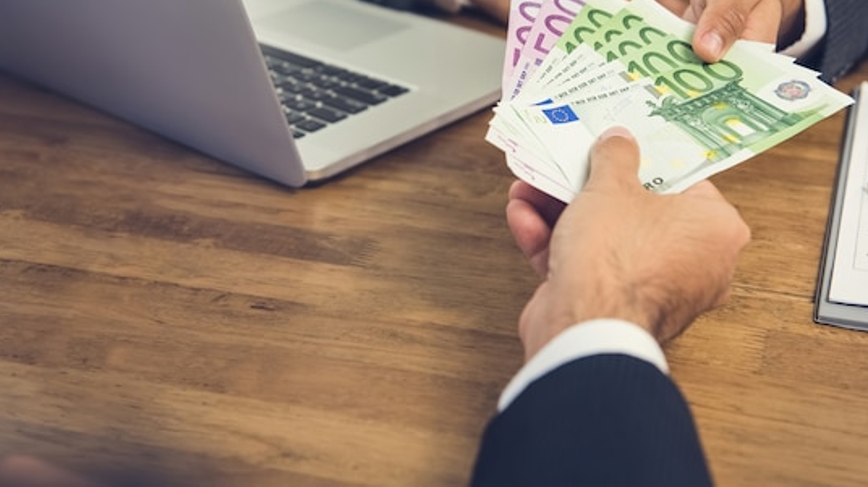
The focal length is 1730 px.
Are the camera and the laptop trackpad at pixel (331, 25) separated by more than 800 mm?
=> yes
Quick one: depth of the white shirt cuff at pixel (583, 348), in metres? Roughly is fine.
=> roughly 0.72 m
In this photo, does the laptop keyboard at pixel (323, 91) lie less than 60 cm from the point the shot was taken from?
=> no
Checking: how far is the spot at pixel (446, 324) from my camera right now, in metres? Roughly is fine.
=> roughly 0.82 m
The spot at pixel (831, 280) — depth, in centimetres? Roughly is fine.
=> roughly 84 cm
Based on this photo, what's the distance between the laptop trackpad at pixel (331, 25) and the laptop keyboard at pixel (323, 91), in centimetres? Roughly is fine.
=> roughly 15 cm
